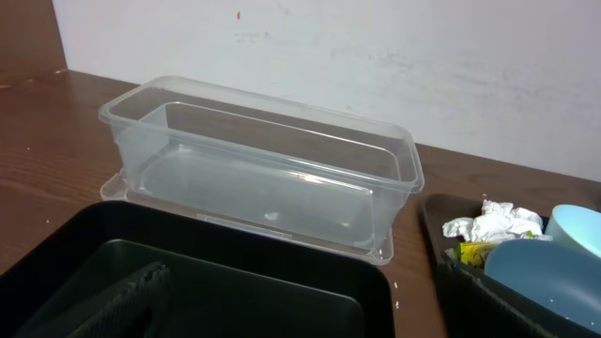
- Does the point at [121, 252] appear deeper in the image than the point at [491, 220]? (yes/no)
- no
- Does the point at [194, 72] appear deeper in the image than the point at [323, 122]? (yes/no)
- yes
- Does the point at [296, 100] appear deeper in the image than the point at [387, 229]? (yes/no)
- yes
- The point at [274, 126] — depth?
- 39.9 centimetres
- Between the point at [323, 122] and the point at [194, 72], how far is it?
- 34.7 centimetres
